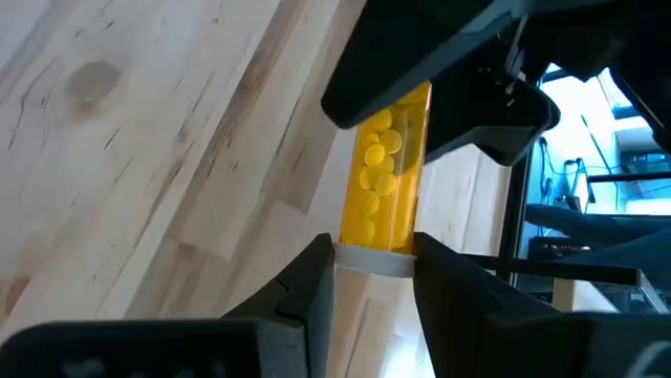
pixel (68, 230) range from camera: 168 millimetres
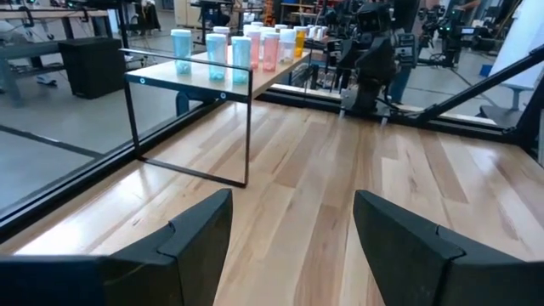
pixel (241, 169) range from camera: 460 millimetres
